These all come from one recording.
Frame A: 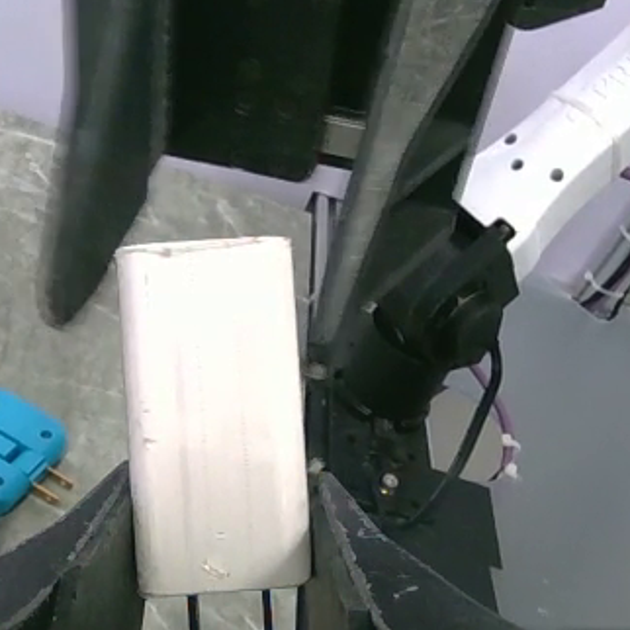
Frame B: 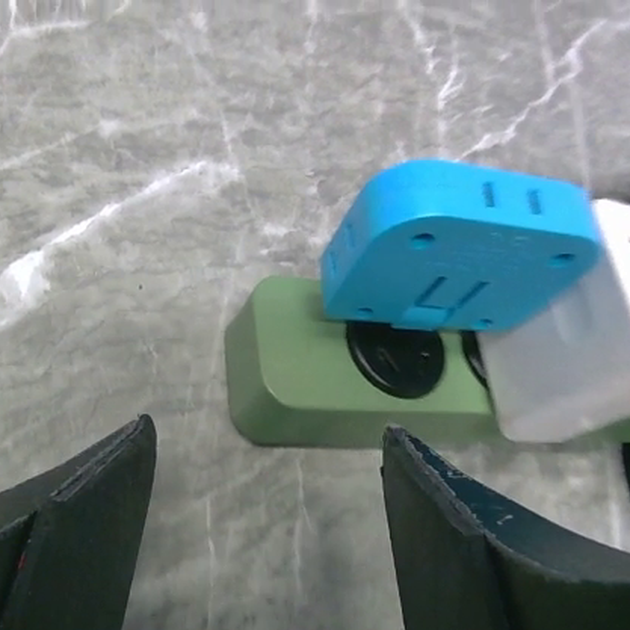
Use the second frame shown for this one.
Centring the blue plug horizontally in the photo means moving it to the left.
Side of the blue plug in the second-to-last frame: left.
